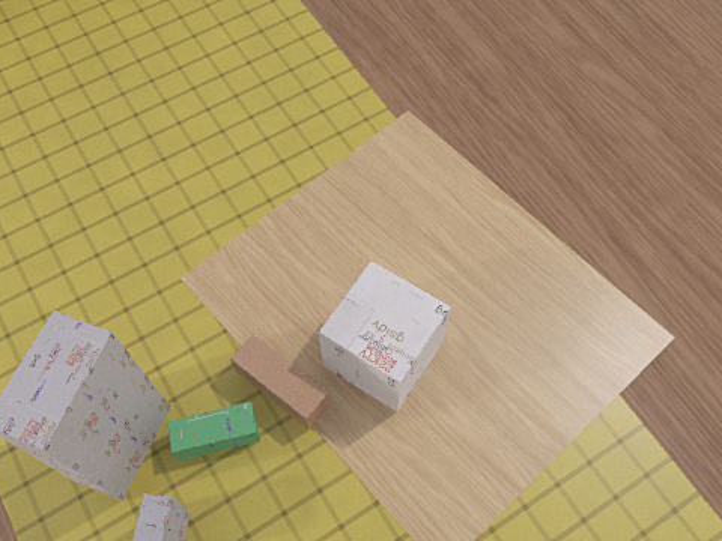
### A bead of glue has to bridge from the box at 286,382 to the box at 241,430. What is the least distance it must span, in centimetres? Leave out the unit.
2

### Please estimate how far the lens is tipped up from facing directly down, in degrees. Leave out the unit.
27

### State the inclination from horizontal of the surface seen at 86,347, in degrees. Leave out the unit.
0

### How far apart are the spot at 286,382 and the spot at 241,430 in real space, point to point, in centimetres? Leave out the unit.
7

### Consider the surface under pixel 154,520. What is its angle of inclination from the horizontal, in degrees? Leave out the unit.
0

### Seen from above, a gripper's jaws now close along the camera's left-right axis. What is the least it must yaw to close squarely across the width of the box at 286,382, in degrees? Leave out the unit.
50

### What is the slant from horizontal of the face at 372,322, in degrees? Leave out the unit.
0

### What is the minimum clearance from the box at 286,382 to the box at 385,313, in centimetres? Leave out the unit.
3

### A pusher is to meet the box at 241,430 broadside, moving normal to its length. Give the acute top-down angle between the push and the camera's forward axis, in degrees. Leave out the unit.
14

